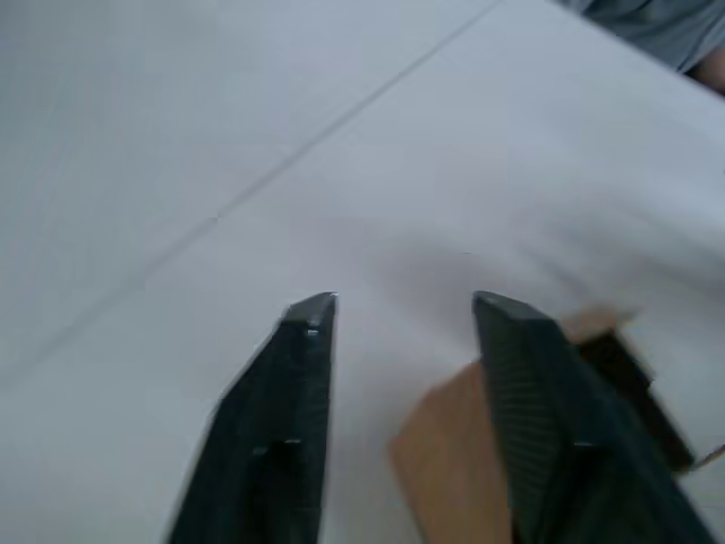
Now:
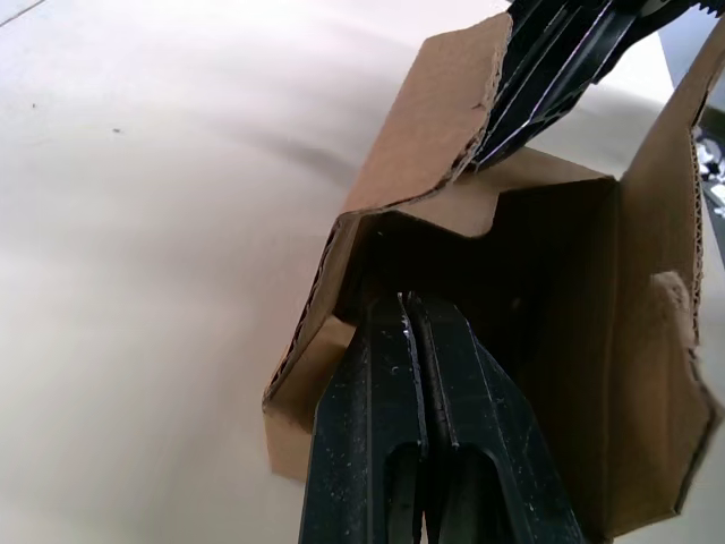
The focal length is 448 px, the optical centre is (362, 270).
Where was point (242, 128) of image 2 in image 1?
[444, 259]
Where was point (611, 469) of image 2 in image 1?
on the gripper
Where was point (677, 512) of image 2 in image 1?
on the gripper
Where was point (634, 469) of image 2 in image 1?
on the gripper
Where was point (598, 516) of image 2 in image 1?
on the gripper
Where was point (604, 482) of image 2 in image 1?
on the gripper
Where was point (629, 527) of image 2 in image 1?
on the gripper
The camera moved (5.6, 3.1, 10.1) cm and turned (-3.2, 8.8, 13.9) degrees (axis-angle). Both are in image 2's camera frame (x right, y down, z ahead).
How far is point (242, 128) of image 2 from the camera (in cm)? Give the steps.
In image 1: (444, 259)
Lens distortion: small
Without the rotation = (444, 259) rotated by (3.2, -8.8, -13.9) degrees = (367, 224)
Shift in x = 367 - 242 = 125 px
Pixels from centre = 367 - 362 = 5 px
Depth = (focal length · move right - pixels from centre · move ahead) / shift = (448 · 5.6 - 5 · 10.1) / 125 = (2508.8 - 50.5) / 125 = 2458.3 / 125 = 19.7 cm
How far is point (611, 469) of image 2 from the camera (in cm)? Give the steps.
In image 1: it moves with the camera, so can't triangulate
Depth by eye ≈ 6.8 cm
